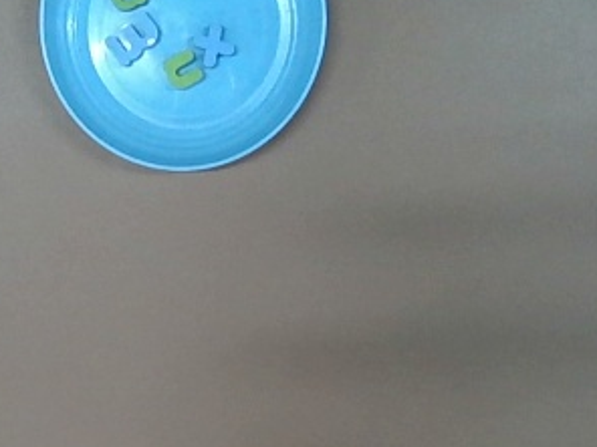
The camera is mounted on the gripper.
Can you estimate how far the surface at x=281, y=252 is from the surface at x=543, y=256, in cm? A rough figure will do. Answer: Approx. 20 cm
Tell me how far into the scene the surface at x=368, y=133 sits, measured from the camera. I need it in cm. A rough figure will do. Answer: Approx. 61 cm
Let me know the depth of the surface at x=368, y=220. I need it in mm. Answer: Approx. 618 mm
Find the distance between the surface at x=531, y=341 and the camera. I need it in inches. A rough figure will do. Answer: Approx. 25 in
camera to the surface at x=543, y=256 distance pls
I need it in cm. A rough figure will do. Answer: Approx. 64 cm
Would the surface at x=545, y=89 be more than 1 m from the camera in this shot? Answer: Nope
